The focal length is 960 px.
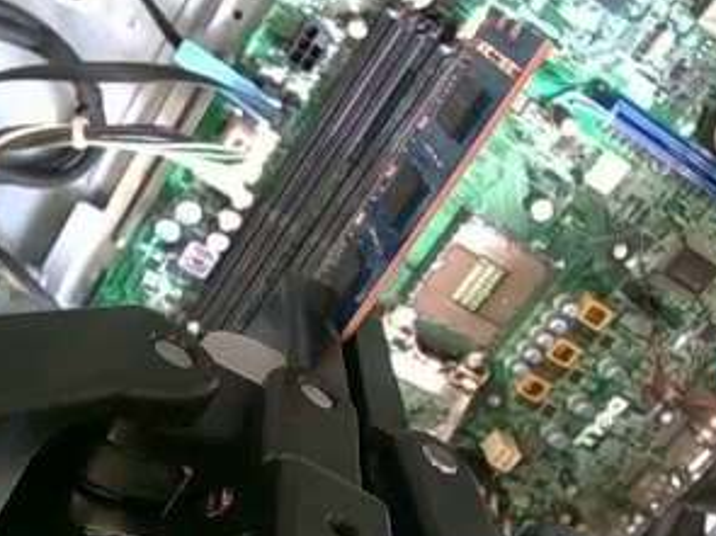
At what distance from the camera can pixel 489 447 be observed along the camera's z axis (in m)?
0.39

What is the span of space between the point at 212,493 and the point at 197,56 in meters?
0.22

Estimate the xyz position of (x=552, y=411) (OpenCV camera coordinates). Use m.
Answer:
(0.078, 0.058, 0.392)

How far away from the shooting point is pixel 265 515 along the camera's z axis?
0.09 metres

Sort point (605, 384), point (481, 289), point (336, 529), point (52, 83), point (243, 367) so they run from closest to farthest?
point (336, 529) → point (243, 367) → point (52, 83) → point (481, 289) → point (605, 384)

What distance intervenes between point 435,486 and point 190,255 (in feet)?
0.76

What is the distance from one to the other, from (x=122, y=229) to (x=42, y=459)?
249 mm

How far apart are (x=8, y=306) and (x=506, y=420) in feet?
0.65

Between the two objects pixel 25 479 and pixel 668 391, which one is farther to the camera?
pixel 668 391

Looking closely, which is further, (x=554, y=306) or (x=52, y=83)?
(x=554, y=306)

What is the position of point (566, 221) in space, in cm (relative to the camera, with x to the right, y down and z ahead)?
(7.5, -1.6, 35.8)

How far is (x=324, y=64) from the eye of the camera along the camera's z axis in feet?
1.05

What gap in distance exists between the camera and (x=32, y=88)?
0.32 m

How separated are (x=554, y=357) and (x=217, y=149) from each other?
0.16m

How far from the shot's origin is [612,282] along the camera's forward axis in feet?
1.22

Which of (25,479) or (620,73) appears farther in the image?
(620,73)

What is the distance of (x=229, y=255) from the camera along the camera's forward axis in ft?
1.10

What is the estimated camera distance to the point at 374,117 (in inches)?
12.80

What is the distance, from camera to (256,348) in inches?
5.21

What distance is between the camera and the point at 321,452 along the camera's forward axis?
0.347ft

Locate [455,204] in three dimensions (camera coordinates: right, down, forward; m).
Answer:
(0.034, -0.022, 0.349)

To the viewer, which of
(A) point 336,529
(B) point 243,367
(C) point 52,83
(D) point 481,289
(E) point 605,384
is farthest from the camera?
(E) point 605,384

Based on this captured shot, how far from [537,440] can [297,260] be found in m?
0.13
